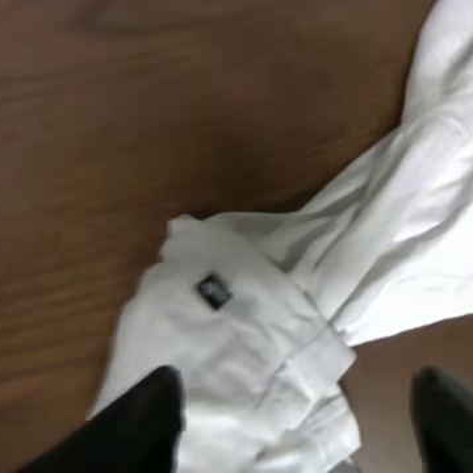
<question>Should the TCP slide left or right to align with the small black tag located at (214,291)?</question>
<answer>left</answer>
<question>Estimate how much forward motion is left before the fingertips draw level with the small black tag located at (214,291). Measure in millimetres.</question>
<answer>109</answer>
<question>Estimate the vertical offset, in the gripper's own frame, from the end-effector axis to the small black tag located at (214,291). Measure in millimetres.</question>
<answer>down 46</answer>
